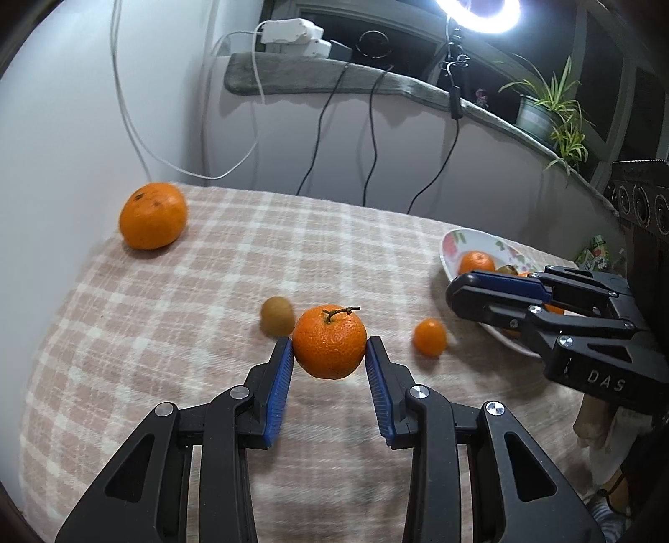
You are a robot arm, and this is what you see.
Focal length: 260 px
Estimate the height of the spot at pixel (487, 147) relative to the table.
About 0.12 meters
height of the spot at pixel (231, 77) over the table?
About 0.15 meters
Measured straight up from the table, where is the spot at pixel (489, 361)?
About 0.00 meters
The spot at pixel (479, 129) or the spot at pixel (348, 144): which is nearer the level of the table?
The spot at pixel (348, 144)
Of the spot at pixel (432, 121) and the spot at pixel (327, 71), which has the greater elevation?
The spot at pixel (327, 71)
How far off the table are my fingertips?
About 0.04 meters
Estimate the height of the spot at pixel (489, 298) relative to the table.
About 0.08 meters
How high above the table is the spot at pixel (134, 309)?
About 0.00 meters
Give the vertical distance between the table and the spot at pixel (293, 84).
About 0.14 meters
